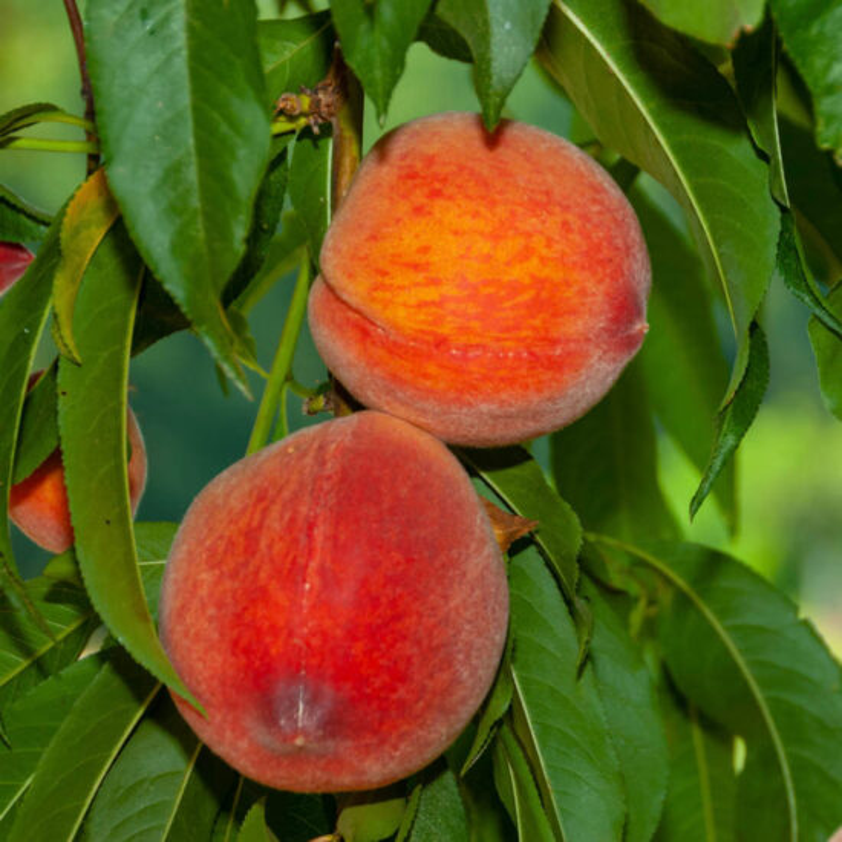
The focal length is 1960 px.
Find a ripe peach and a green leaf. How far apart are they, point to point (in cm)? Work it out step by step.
Ripe peach: at (337, 605), depth ≈ 38.2 cm
Green leaf: at (104, 449), depth ≈ 40.2 cm
Offset in the image plane ≈ 5.7 cm
Depth offset = 40.2 - 38.2 = 2.0 cm
Total distance = √(offset in the image plane² + depth offset²) = √(5.7² + 2.0²) = 6.0 cm
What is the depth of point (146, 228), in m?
0.361
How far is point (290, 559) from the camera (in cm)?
38.6
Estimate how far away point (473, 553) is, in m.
0.400
